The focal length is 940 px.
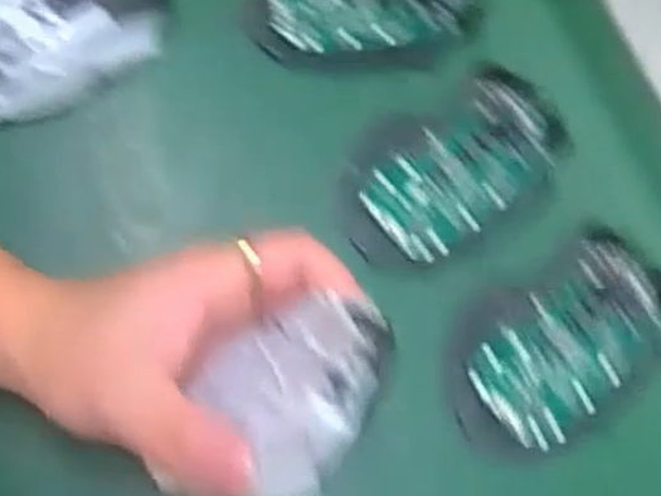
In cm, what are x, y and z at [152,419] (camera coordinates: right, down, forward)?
(-6.1, 5.9, 32.6)

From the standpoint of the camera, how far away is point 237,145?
1.747 ft

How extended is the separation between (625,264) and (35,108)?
0.925ft

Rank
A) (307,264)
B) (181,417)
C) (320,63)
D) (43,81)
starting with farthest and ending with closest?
(320,63) > (43,81) > (307,264) > (181,417)

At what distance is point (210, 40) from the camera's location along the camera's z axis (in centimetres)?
51.1

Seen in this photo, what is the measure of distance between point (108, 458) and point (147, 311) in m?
0.13

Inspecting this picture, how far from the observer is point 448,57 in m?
0.48

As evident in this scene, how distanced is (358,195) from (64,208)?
0.19 m

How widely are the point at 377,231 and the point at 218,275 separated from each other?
0.361ft

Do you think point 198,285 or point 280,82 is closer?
point 198,285

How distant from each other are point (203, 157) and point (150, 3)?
0.361 ft

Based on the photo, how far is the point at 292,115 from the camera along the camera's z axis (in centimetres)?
52.5

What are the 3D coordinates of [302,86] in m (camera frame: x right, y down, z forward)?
(-0.016, -0.090, 0.520)

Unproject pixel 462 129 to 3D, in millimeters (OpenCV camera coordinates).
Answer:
(64, -58, 459)

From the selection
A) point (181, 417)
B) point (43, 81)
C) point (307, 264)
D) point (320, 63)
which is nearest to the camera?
point (181, 417)

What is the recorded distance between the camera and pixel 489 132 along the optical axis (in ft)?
1.51

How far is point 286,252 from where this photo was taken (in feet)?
1.19

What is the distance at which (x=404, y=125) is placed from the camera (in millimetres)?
461

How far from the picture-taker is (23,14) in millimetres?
428

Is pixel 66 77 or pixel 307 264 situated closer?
pixel 307 264

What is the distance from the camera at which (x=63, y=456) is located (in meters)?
0.45

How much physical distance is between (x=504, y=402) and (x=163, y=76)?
0.25 meters

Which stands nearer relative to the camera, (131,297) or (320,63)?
(131,297)
